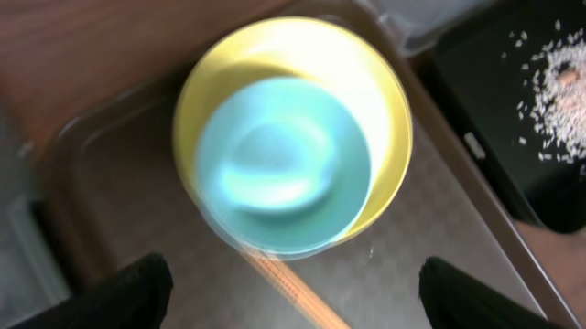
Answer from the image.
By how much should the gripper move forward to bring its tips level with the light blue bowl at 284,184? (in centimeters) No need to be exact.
14
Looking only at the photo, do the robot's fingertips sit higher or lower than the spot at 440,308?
higher
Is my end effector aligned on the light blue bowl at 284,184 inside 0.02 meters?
no
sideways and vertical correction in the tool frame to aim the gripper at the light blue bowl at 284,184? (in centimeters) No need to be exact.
left 1 / down 5
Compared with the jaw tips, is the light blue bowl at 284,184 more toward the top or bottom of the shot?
top
